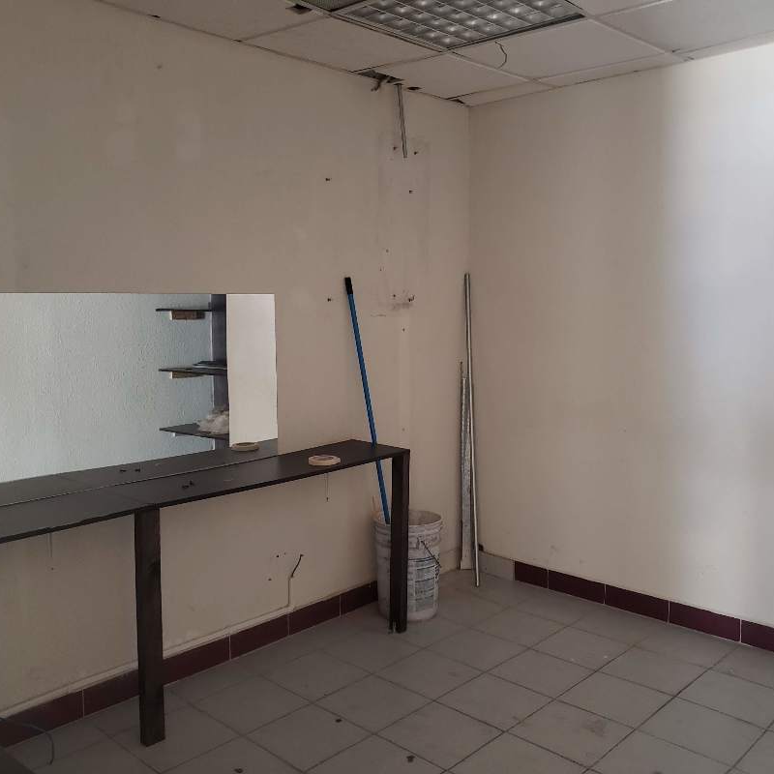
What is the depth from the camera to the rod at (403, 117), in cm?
358.7
